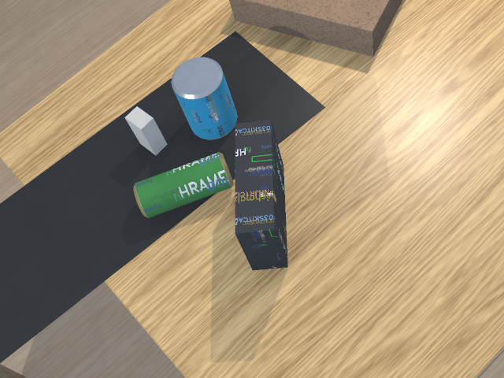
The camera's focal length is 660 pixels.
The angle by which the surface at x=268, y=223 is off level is 0°.
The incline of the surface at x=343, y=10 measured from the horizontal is 0°.
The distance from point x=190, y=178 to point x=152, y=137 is 107 mm.
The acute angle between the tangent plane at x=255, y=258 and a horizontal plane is 90°.
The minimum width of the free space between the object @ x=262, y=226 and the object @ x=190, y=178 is 22 mm.
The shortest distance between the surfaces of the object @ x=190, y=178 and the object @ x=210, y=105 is 46 mm.
